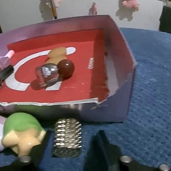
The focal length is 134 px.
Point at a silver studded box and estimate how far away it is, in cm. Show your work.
Position in the image: (68, 136)
Edge pixels: (53, 137), (81, 137)
Size in pixels = 81 - 53 = 28 px
Actual size ≈ 2.4 cm
Depth = focal length · actual size / size in pixels = 134 · 2.4 / 28 = 11.5 cm
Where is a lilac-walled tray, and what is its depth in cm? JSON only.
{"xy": [31, 105], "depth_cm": 11.5}
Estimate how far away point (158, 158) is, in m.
0.098
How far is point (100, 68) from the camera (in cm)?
20.4
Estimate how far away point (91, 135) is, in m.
0.130
